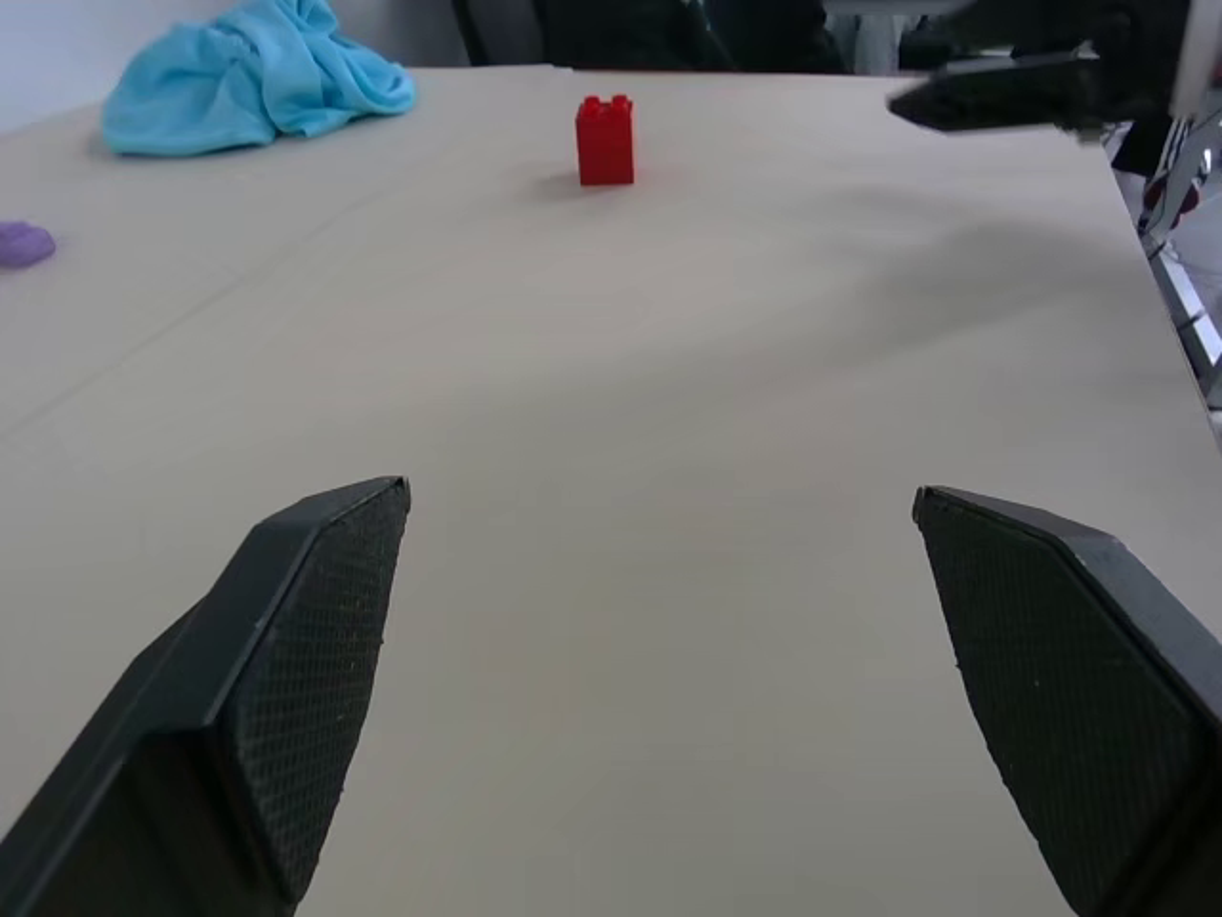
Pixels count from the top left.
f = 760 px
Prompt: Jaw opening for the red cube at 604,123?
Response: approximately 33 mm

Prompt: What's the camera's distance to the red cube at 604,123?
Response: approximately 436 mm

